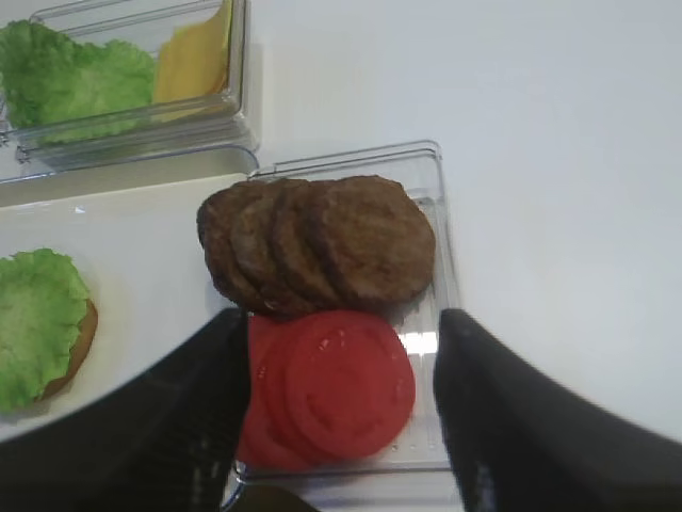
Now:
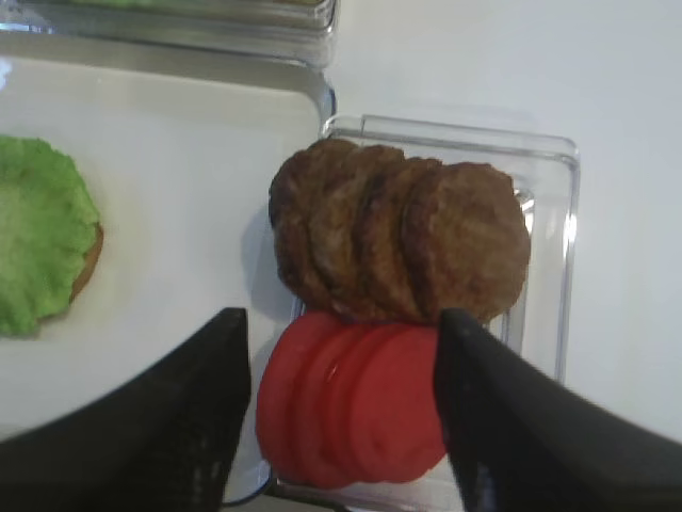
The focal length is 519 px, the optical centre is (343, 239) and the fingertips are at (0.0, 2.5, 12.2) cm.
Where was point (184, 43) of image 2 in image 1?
[148, 155]
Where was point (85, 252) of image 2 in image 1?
[79, 323]
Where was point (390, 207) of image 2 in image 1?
[293, 214]
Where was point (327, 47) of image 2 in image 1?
[251, 131]
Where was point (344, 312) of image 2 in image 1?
[275, 307]
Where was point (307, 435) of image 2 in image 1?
[256, 417]
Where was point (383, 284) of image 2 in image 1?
[296, 272]
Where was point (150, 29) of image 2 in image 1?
[123, 152]
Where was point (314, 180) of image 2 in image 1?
[231, 207]
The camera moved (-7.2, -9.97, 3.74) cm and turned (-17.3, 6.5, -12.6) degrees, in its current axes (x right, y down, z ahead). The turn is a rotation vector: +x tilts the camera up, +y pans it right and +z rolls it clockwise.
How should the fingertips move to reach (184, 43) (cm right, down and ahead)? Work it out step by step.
In image 1: (148, 155)
Lens distortion: small
Corrected for the turn = (148, 155) rotated by (17.3, -6.5, 12.6) degrees = (96, -86)
Shift in y = -86 - 43 = -129 px
Pixels from centre = -86 - 239 = -325 px
Depth = (focal length * move down - pixels from centre * move ahead) / shift = (519 * (-9.97) - (-325) * 3.74) / (-129) = (-5174.43 - (-1215.5)) / (-129) = -3958.93 / (-129) = 30.7 cm
Right of the camera = (x - centre x) * depth / focal length = (184 - 343) * 30.7 / 519 = -9.4 cm
Down from the camera = (y - centre y) * depth / focal length = (43 - 239) * 30.7 / 519 = -11.6 cm
From the fingertips = (right, down, depth) - fingertips = (-9.4, -11.6, 30.7) - (0.0, 2.5, 12.2) = (-9.4, -14.1, 18.5) cm
Between the fingers? no
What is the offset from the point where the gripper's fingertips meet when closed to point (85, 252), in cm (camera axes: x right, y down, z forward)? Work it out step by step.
In image 1: (79, 323)
Lens distortion: small
Corrected for the turn = (79, 323) rotated by (17.3, -6.5, 12.6) degrees = (0, 95)
Shift in y = 95 - 252 = -157 px
Pixels from centre = 95 - 239 = -144 px
Depth = (focal length * move down - pixels from centre * move ahead) / shift = (519 * (-9.97) - (-144) * 3.74) / (-157) = (-5174.43 - (-538.56)) / (-157) = -4635.87 / (-157) = 29.5 cm
Right of the camera ~ -14.5 cm
Down from the camera ~ 0.7 cm
From the fingertips = (right, down, depth) - fingertips = (-14.5, 0.7, 29.5) - (0.0, 2.5, 12.2) = (-14.5, -1.8, 17.3) cm
Between the fingers? no
